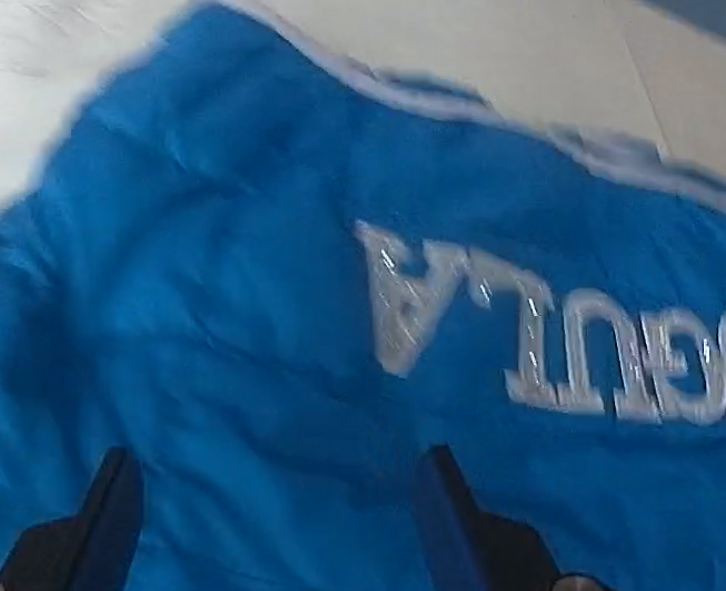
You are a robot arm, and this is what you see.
Query: What's the camera depth reading for the point at (53, 314)? Report lengths in cm. Return JSON.
Result: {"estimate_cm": 19.0}
Query: What's the camera depth reading for the point at (250, 482)? Report lengths in cm. Return JSON.
Result: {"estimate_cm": 18.0}
Query: What's the camera depth reading for the point at (242, 384)? Report lengths in cm. Return JSON.
Result: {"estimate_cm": 19.3}
Query: What's the camera depth reading for the point at (292, 407)? Report lengths in cm. Return JSON.
Result: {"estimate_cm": 19.4}
Query: What's the camera depth reading for the point at (328, 214)? Report lengths in cm. Return JSON.
Result: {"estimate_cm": 23.1}
Query: What's the camera depth reading for the point at (511, 378)? Report lengths in cm. Return JSON.
Result: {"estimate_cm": 22.6}
